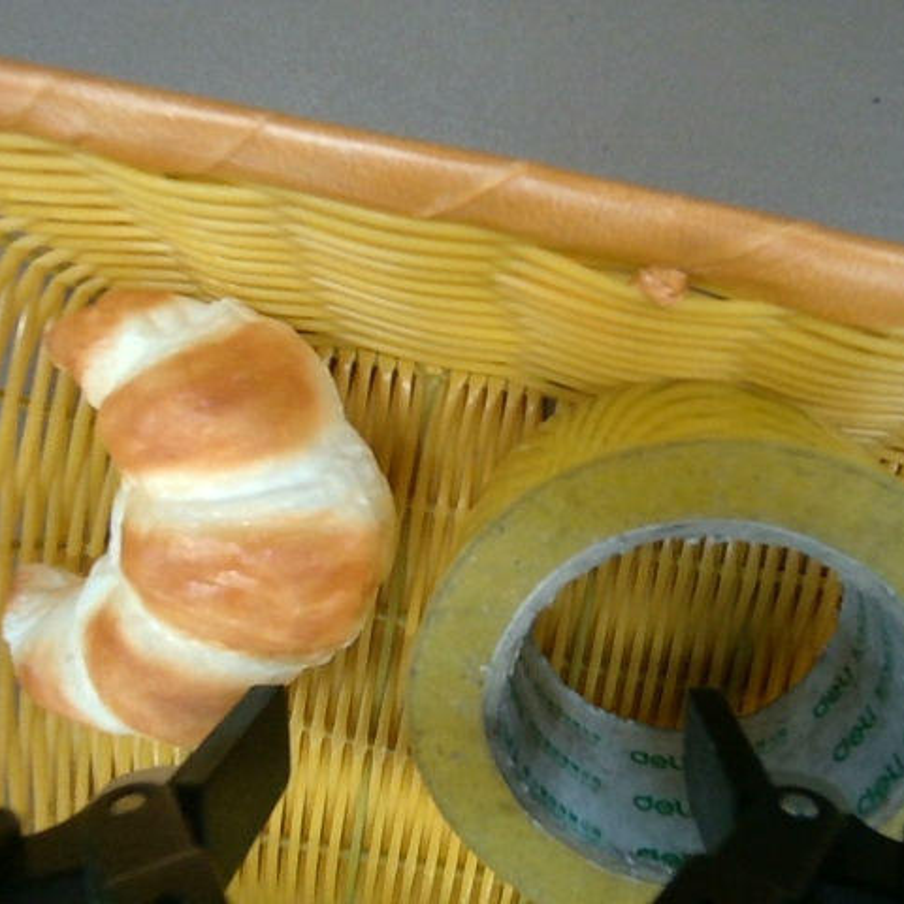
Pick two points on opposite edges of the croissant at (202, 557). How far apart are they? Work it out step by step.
Real span ≈ 9.3 cm
Edge pixels: (174, 744), (241, 305)
Span in the image = √((241 − 174)² + (744 − 305)²) = 444 px
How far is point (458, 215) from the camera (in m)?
0.118
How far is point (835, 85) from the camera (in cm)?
17.3
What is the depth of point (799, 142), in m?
0.176
